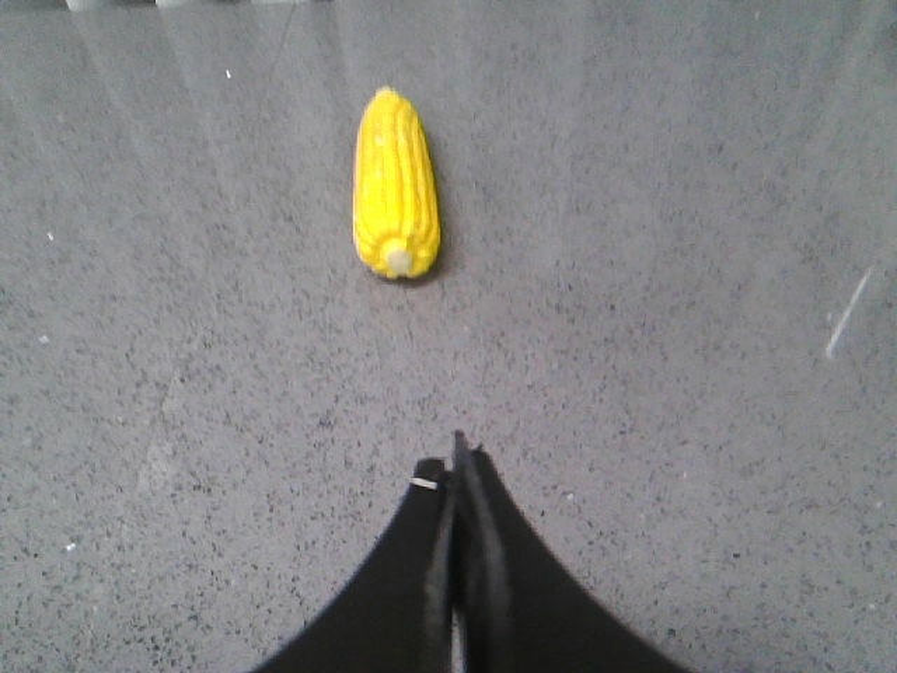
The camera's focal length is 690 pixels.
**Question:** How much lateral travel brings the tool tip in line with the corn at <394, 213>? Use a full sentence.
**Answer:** To line the gripper up with the corn at <394, 213>, it needs to move 0.032 m left.

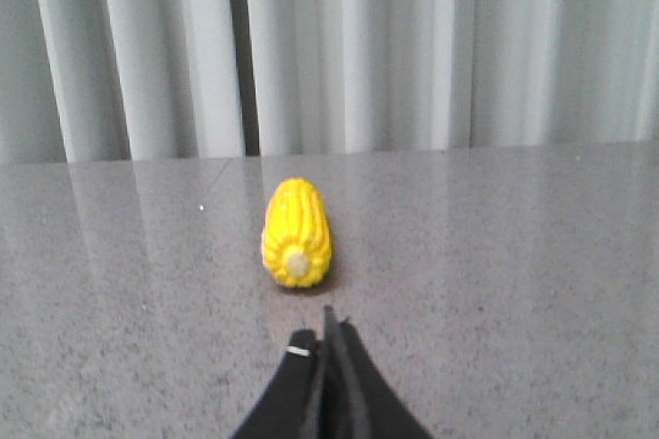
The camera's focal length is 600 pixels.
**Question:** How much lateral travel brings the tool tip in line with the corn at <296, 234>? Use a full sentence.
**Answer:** To line the gripper up with the corn at <296, 234>, it needs to move 0.018 m left.

